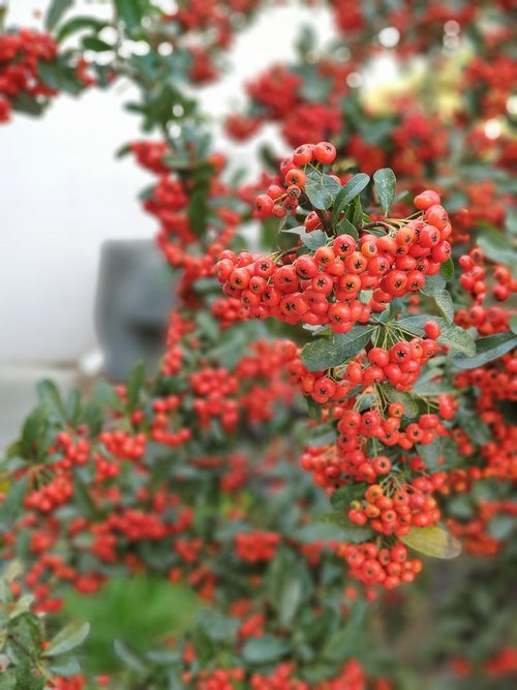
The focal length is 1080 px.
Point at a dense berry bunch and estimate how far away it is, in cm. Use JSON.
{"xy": [336, 260], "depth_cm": 32.2}
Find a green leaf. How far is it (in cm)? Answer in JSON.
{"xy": [446, 335], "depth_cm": 35.7}
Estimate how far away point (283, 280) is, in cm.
33.2
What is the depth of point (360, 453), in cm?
37.6
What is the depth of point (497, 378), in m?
0.403
